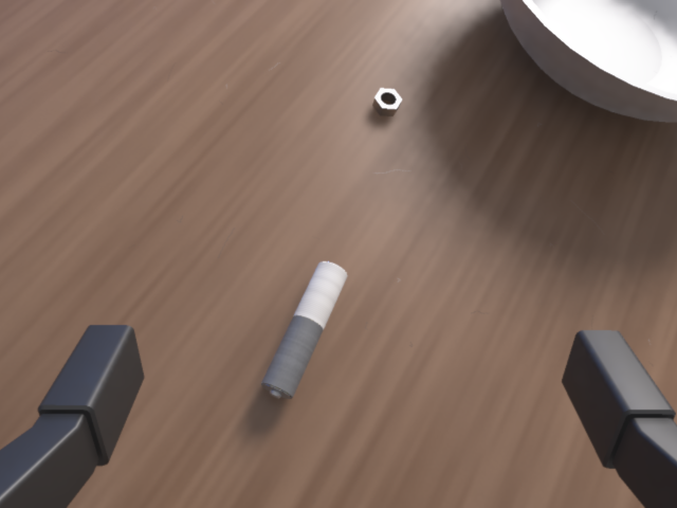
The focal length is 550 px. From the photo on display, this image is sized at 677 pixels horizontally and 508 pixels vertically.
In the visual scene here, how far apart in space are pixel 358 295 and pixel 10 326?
10.7cm

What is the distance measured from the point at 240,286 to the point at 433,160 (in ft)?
0.295

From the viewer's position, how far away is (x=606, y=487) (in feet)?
0.568

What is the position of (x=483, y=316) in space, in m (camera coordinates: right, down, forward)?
(0.051, 0.022, 0.191)

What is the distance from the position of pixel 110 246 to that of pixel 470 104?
0.495 feet

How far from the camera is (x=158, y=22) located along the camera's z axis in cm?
22.2

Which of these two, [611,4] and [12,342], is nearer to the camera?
[12,342]

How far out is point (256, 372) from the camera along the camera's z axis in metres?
0.172

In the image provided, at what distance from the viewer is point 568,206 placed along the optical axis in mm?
216

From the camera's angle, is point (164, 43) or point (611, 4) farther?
point (611, 4)

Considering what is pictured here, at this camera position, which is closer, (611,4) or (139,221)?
(139,221)

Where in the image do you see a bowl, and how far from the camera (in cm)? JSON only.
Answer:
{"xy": [662, 53], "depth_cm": 25.5}

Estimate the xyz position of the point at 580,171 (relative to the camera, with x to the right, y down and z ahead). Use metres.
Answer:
(0.099, -0.033, 0.224)

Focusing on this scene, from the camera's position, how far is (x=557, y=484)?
171 mm

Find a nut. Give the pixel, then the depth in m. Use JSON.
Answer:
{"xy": [389, 97], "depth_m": 0.222}

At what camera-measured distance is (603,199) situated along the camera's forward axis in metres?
0.220

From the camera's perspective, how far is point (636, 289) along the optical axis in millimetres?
205

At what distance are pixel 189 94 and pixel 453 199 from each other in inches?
4.24

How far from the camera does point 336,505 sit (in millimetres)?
160

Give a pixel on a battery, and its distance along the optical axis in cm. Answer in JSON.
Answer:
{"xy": [304, 331], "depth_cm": 16.8}
